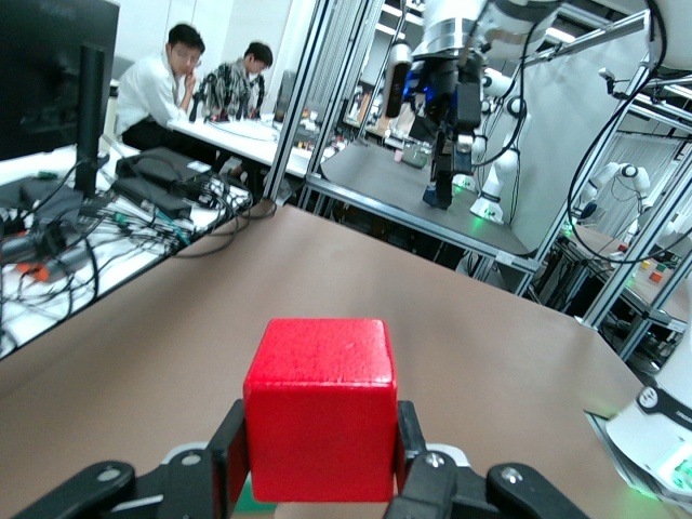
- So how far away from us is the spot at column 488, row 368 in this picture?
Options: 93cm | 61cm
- 93cm
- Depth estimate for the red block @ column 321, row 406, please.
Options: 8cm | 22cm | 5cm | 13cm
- 13cm
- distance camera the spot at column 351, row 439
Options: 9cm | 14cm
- 14cm
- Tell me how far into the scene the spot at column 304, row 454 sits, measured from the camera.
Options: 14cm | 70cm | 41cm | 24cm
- 14cm
